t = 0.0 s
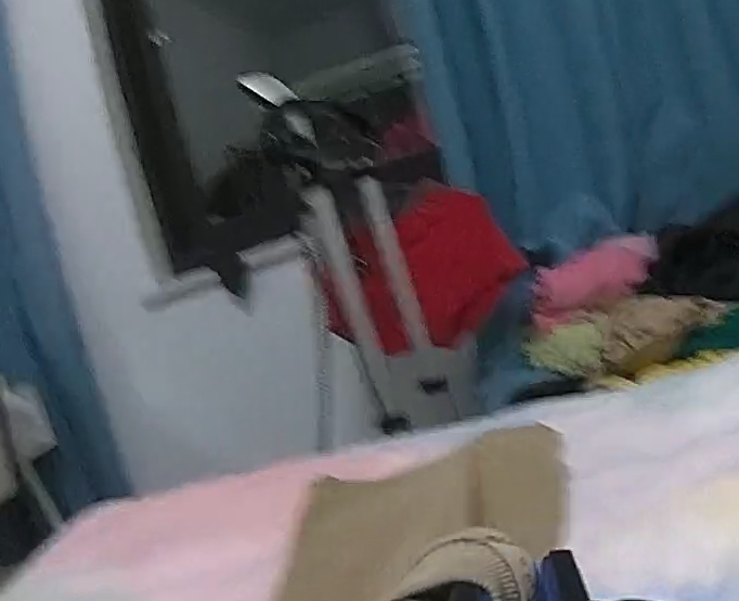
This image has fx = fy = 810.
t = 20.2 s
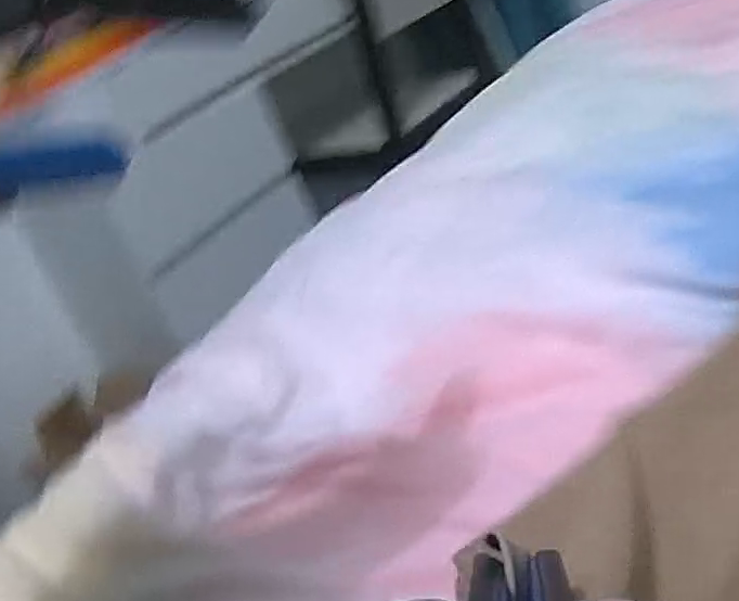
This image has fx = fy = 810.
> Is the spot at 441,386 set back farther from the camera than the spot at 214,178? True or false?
false
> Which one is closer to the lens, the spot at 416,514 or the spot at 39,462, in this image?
the spot at 416,514
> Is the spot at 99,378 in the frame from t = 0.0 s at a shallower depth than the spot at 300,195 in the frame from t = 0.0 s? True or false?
false
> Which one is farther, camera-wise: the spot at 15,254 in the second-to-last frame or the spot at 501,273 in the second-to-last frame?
the spot at 15,254 in the second-to-last frame
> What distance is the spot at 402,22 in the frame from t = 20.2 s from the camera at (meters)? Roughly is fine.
1.4 m
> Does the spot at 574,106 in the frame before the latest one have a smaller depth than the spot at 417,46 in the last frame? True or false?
true
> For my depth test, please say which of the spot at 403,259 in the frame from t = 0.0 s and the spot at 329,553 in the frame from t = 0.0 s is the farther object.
the spot at 403,259 in the frame from t = 0.0 s
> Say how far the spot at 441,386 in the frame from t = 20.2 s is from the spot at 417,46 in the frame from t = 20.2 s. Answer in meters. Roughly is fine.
1.8 m
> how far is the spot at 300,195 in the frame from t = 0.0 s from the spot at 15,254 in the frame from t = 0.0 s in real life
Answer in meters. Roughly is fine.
1.0 m
